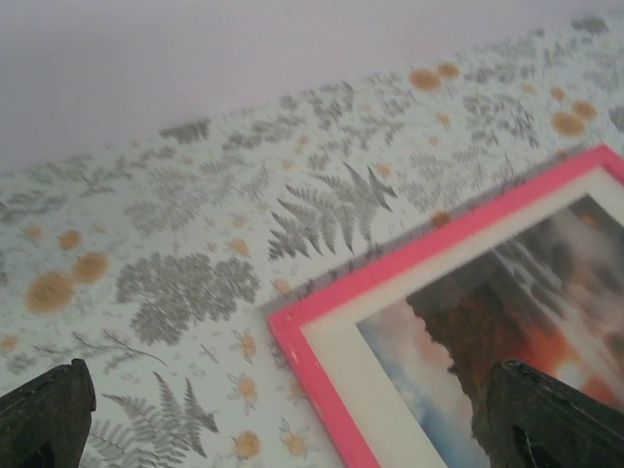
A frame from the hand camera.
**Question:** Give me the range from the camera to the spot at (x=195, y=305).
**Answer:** approx. 37.5 centimeters

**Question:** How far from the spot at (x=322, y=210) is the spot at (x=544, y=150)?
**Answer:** approx. 28.3 centimeters

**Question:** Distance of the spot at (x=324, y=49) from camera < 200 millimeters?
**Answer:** no

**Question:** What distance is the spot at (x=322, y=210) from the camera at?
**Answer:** approx. 44.0 centimeters

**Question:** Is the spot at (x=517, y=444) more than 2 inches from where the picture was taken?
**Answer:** yes

